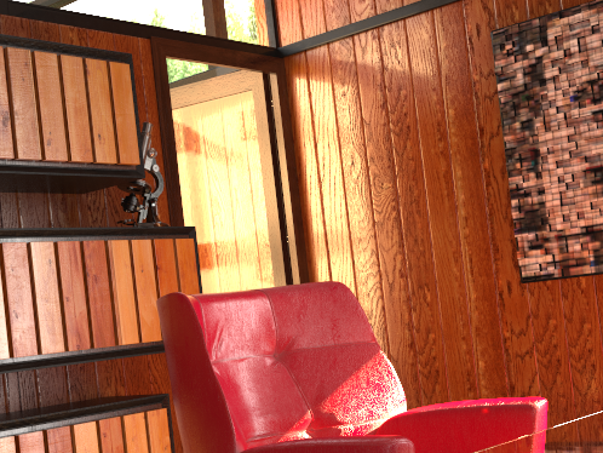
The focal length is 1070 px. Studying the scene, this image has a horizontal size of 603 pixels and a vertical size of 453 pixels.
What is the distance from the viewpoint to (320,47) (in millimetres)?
4301

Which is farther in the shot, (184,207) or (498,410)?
(184,207)

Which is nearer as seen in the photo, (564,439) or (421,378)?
(564,439)

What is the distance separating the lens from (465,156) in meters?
3.90

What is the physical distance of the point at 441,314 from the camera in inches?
156

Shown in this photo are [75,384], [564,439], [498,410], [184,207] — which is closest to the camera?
[564,439]

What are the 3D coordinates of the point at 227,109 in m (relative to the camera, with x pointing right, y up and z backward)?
(-0.31, 0.49, -4.49)

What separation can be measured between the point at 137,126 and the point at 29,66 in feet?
1.42

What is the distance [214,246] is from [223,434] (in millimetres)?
2514

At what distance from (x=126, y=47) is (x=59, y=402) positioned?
1.26m

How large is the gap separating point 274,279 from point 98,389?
44.7 inches

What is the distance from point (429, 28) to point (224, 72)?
989 millimetres

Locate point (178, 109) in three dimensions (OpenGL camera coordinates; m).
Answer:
(-0.53, 0.50, -4.61)

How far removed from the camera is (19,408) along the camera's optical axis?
10.4 ft

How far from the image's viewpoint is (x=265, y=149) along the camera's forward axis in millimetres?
4393

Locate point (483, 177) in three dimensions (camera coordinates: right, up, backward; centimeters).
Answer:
(64, 17, -386)

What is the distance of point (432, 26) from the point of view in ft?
13.1

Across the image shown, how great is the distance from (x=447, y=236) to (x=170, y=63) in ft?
80.0

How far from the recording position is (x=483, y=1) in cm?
386

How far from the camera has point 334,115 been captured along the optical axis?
4261 mm

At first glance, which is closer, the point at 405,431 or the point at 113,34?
the point at 405,431

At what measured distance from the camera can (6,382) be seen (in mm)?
3139

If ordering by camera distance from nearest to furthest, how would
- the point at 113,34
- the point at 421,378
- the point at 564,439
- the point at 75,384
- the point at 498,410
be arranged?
1. the point at 564,439
2. the point at 498,410
3. the point at 75,384
4. the point at 113,34
5. the point at 421,378
